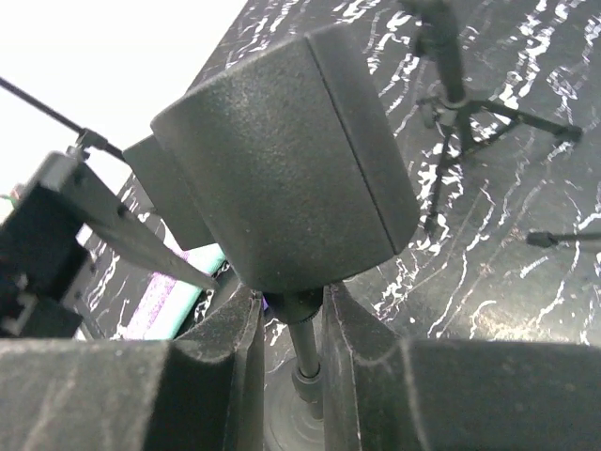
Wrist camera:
> How far are the spot at (528, 121) and the spot at (538, 163) from each other in inches? Leave out the unit.
1.9
> Which sits further from the lens, the spot at (7, 268) or the spot at (482, 281)?
spot at (482, 281)
> Quick one: the spot at (528, 121) or the spot at (334, 334), which is farther out from the camera?
spot at (528, 121)
> Is the spot at (382, 241) more in the foreground than the spot at (538, 163)? Reply YES or NO.
YES
> What's the distance from my viewpoint to the spot at (67, 225) in inches? Leave out the unit.
8.3
